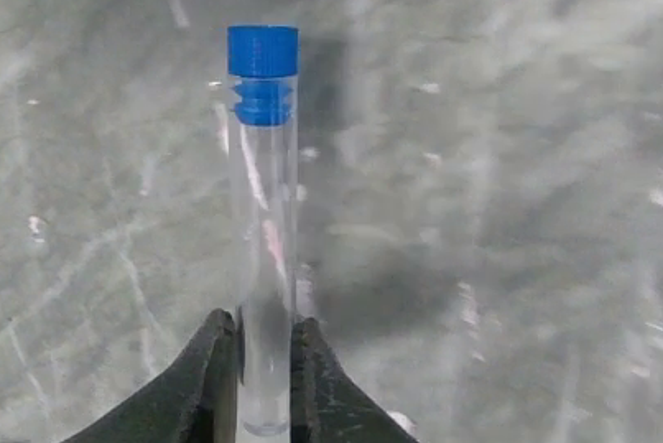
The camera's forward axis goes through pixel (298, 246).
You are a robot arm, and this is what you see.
Using the camera axes x right, y down, z forward, what are the x, y, z coordinates of the test tube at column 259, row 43 in inches?
(-0.3, -1.4, 4.8)

